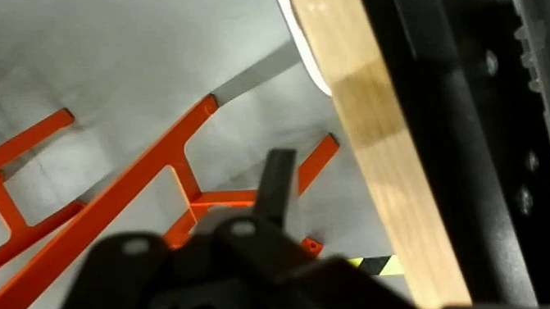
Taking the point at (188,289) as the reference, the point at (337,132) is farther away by 1061 mm.
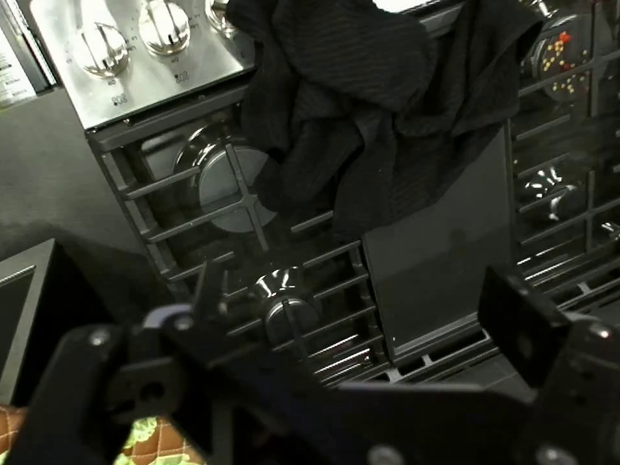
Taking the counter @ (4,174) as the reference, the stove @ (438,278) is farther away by 171 mm.
